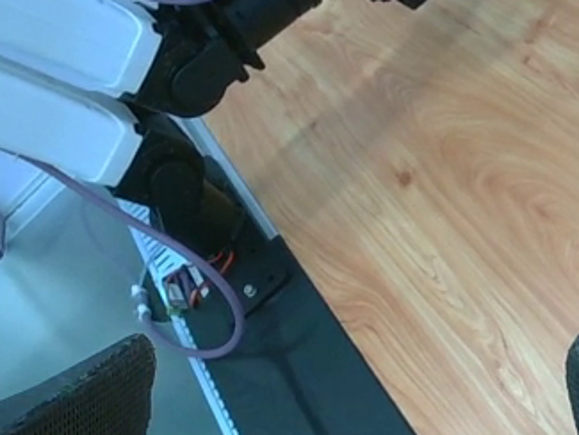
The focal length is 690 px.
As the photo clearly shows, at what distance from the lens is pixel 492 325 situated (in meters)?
0.469

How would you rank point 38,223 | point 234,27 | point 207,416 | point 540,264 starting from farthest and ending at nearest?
1. point 38,223
2. point 207,416
3. point 234,27
4. point 540,264

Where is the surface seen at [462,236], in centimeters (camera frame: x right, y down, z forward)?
(13.2, 1.4, 51.7)

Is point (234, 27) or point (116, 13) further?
point (234, 27)

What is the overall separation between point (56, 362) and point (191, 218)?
0.252m

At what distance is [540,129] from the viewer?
52.2 centimetres

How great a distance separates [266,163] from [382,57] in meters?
0.150

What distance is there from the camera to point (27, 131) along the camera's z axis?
0.488 meters

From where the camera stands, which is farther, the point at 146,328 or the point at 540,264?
the point at 146,328

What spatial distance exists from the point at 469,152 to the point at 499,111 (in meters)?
0.043

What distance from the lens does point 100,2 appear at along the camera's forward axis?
465mm

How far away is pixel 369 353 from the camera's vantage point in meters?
0.516

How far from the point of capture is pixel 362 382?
1.657 feet

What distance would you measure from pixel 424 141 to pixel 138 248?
32.2 centimetres

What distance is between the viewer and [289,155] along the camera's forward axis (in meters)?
0.670

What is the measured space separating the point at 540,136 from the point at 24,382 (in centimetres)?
56.2

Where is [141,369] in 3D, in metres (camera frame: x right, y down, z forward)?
(-0.030, 0.031, 0.142)

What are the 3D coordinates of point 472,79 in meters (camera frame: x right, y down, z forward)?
(0.157, -0.118, 0.583)

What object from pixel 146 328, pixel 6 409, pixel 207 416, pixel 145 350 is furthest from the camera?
pixel 146 328

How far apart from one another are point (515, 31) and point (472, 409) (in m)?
0.326

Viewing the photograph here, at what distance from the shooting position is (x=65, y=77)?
0.484 meters

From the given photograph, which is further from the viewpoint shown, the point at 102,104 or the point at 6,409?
the point at 102,104

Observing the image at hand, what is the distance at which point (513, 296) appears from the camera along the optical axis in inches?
18.48
